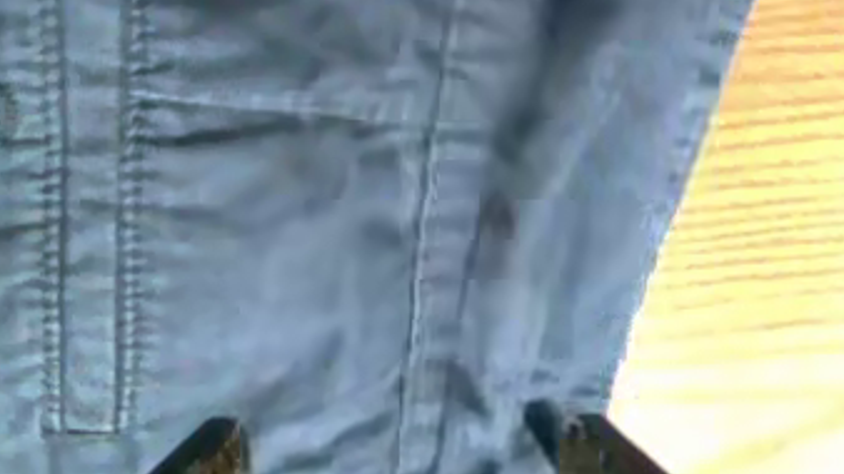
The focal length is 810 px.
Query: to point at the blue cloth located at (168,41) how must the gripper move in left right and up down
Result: left: 4.5 cm; up: 2.6 cm
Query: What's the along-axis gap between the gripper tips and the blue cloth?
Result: approx. 8.1 cm
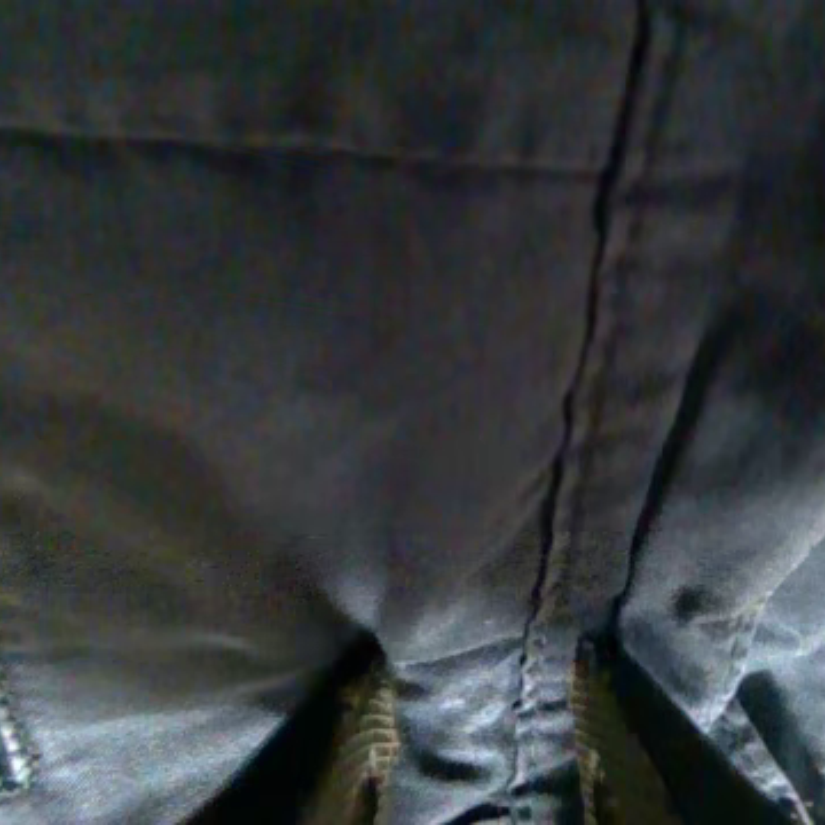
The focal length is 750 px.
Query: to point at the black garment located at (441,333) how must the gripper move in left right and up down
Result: left: 0.3 cm; up: 4.7 cm
